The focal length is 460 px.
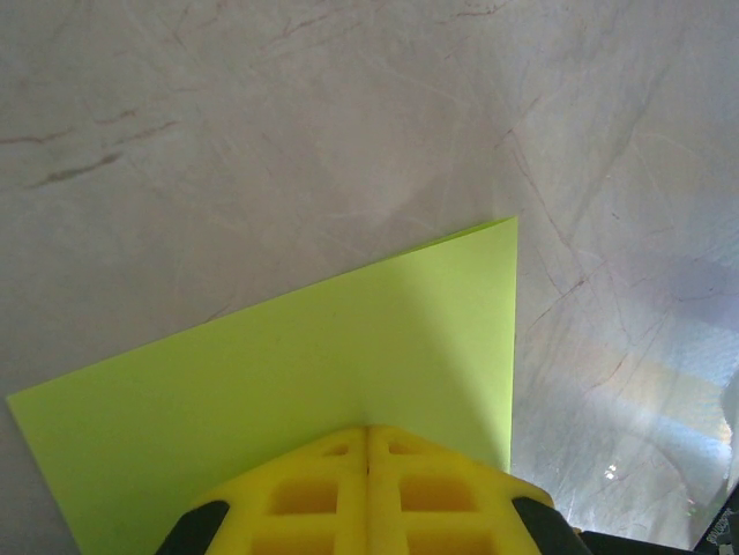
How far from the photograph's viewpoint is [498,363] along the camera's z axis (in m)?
0.115

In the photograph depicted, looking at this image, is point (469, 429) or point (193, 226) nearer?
point (193, 226)

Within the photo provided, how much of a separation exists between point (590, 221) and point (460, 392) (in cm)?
6.3

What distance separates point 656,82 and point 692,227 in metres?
0.073

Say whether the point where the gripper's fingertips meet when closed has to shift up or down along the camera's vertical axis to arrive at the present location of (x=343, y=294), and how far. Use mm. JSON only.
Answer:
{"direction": "up", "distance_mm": 32}

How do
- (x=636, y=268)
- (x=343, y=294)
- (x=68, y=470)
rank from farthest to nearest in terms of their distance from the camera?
(x=636, y=268) → (x=343, y=294) → (x=68, y=470)

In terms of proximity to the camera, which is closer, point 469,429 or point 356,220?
point 356,220

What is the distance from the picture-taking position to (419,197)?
8.6 cm

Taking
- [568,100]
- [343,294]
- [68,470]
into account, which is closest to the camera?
[68,470]

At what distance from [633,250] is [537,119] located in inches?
2.91

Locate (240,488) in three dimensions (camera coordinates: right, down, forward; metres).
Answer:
(-0.018, 0.031, 0.067)

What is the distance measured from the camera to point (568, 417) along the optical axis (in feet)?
0.493

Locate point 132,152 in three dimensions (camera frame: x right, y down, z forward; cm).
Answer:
(-2.9, -1.6, 5.6)

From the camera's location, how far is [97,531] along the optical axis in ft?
0.213

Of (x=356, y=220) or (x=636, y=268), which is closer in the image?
(x=356, y=220)

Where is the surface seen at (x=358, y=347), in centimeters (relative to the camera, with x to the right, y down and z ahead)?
(-0.1, 1.3, 8.6)

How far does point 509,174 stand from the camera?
0.100m

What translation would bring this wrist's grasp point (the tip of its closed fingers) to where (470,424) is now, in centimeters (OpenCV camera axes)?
(2.6, 0.2, 2.2)

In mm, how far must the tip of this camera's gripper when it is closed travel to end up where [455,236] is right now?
48

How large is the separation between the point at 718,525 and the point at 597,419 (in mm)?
310

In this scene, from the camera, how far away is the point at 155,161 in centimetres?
5.8

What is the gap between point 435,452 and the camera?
3.05 inches

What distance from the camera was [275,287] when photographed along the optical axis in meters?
0.072

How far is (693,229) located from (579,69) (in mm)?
111

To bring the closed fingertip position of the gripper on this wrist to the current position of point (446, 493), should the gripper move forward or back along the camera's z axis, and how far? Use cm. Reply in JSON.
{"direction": "back", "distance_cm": 2.0}

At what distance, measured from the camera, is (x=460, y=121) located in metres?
0.087
